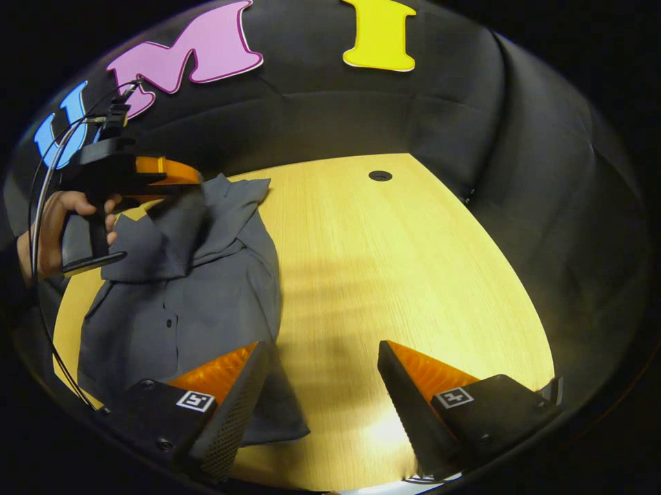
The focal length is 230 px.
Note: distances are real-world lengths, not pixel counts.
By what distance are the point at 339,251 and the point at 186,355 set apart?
0.940 feet

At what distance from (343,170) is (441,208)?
0.265m

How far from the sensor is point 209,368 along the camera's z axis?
0.092 metres

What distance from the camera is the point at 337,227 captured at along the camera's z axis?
0.383 m

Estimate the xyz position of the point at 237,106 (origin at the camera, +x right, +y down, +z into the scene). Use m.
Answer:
(-0.197, -0.357, 0.361)

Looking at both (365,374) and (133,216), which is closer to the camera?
(365,374)

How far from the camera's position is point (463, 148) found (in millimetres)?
517

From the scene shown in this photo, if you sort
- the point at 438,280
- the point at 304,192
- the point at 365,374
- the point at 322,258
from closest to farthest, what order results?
the point at 365,374, the point at 438,280, the point at 322,258, the point at 304,192

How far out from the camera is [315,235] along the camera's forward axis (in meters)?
0.371

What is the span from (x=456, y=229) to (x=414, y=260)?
0.127 metres

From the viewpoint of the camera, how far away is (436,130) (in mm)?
500

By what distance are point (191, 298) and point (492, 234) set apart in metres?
0.785

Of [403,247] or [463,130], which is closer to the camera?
[403,247]

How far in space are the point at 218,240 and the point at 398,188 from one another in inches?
15.43

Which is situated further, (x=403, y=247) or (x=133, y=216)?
(x=133, y=216)

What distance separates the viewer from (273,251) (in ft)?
1.054

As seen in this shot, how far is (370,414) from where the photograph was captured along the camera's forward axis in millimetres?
169

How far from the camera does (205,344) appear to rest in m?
0.227

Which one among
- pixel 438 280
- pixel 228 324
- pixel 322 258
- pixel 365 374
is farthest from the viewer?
pixel 322 258

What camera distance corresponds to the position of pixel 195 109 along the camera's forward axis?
32.6cm

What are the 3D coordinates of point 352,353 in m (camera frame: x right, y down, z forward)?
(0.027, 0.138, 0.226)

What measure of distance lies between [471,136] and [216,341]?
0.802 meters

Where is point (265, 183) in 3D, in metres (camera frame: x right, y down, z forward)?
(-0.143, -0.164, 0.456)
